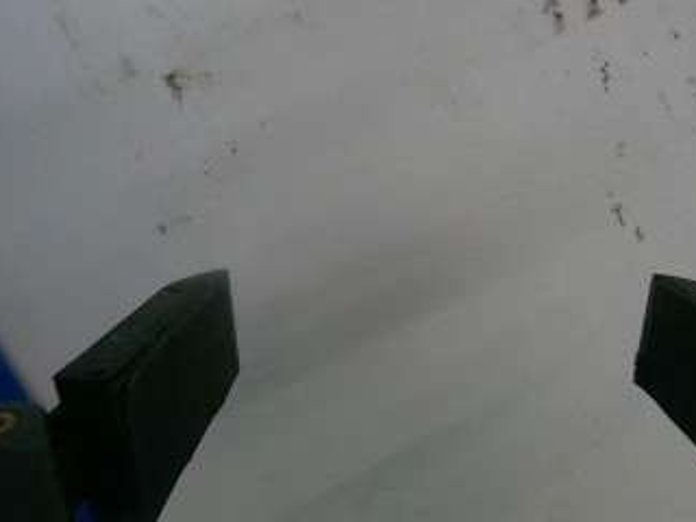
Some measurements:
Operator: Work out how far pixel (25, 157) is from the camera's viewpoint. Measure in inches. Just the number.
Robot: 5.7
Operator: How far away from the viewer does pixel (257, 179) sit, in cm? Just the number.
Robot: 14.6
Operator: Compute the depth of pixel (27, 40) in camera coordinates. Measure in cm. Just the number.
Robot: 14.2
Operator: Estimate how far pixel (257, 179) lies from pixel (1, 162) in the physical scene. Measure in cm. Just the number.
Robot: 7.3
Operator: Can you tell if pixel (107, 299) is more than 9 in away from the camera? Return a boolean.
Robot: False
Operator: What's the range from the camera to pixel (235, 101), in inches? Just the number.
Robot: 5.7
